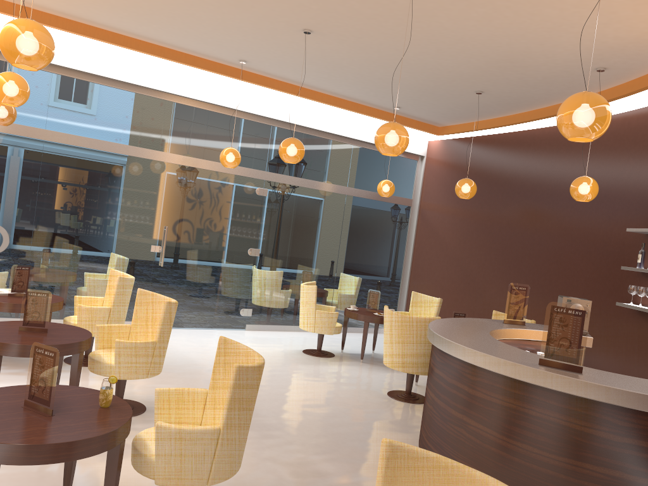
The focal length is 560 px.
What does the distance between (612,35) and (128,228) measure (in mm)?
6491

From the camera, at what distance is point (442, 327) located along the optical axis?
4731mm

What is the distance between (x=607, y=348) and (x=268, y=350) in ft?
14.5

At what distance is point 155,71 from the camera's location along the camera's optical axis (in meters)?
8.07

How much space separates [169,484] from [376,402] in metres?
3.57

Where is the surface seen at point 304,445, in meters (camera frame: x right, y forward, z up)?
(-0.16, 4.62, -1.67)

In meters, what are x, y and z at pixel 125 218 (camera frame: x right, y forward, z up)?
(-2.86, 8.10, 0.35)

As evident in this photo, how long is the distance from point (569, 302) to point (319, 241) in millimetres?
5011

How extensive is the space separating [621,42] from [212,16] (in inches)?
168

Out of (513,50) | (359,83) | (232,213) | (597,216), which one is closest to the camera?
(513,50)

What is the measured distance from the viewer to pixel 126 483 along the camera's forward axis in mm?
3592

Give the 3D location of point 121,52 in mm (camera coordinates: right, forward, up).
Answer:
(-2810, 7775, 2644)

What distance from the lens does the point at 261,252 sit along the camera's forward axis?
9292 mm

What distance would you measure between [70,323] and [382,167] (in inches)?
248

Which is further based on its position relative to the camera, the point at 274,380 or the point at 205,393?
the point at 274,380

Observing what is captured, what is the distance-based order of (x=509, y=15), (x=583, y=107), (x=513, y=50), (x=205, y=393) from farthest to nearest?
(x=513, y=50) > (x=509, y=15) > (x=205, y=393) > (x=583, y=107)

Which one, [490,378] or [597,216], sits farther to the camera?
[597,216]

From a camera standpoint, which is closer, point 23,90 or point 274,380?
point 23,90

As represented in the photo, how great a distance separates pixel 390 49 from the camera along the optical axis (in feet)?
21.6

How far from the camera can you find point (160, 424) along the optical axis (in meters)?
2.88

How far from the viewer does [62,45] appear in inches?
292

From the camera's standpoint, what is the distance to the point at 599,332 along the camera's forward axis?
7.12 meters

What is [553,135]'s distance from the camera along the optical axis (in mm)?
8366
